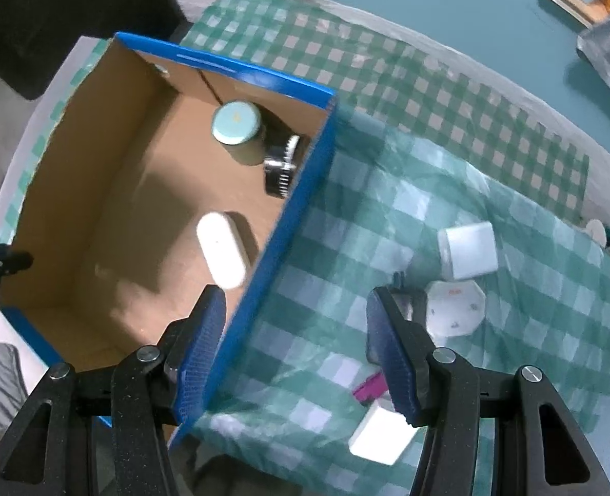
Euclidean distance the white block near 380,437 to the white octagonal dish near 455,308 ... 140 millimeters
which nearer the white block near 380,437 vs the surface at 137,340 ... The white block near 380,437
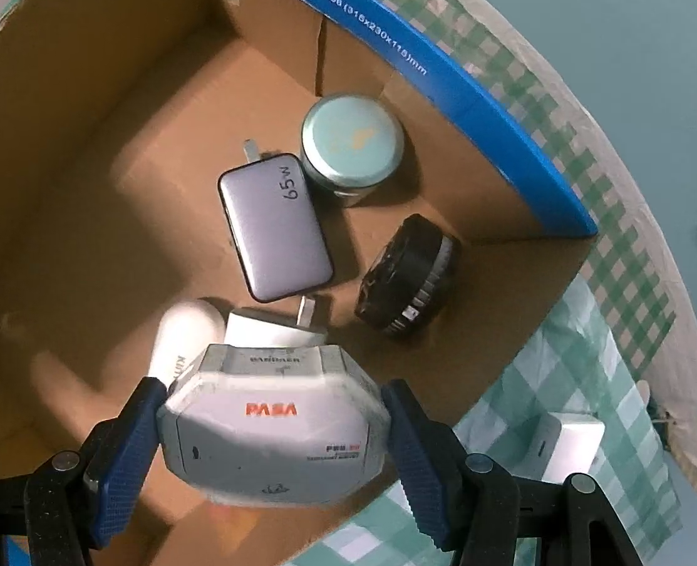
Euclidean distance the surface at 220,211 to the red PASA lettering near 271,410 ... 143 millimeters
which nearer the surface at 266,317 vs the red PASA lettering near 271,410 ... The red PASA lettering near 271,410
